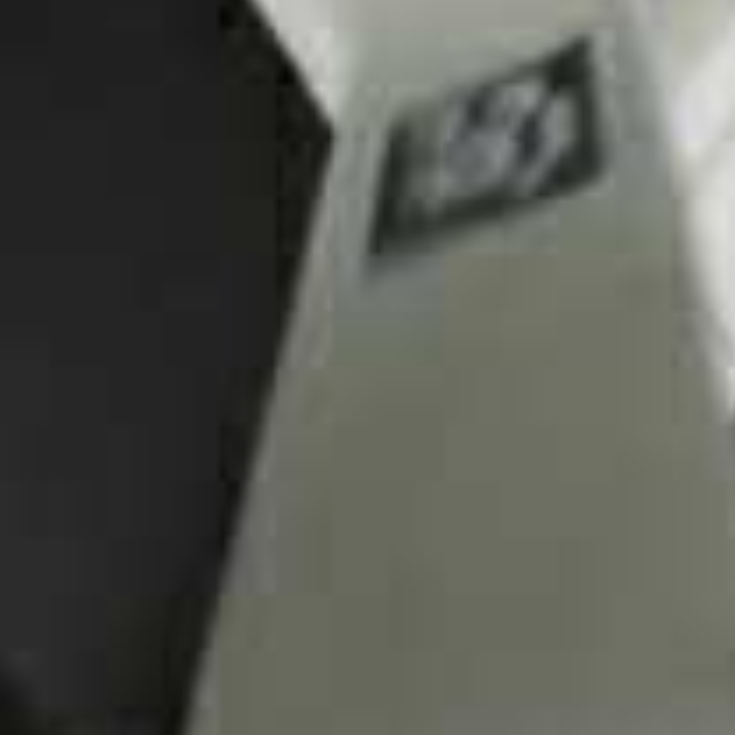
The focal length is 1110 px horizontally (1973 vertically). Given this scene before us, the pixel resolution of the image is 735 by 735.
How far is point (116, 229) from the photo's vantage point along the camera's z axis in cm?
19.7

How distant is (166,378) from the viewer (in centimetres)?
20.5

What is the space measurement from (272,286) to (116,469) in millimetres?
37

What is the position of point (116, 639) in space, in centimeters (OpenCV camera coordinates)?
(-4.8, 2.9, 22.3)

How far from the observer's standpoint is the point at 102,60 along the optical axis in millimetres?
188

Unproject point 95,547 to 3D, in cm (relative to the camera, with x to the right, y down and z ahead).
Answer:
(-5.1, 1.9, 21.7)

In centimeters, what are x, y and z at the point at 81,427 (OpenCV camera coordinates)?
(-5.2, 0.6, 20.9)

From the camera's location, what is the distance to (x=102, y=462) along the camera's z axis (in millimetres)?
211

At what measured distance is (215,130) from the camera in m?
0.191

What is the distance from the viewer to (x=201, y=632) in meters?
0.221

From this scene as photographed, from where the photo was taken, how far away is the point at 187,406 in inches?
8.13

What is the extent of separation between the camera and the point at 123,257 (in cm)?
19.9

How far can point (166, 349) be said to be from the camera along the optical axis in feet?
0.667
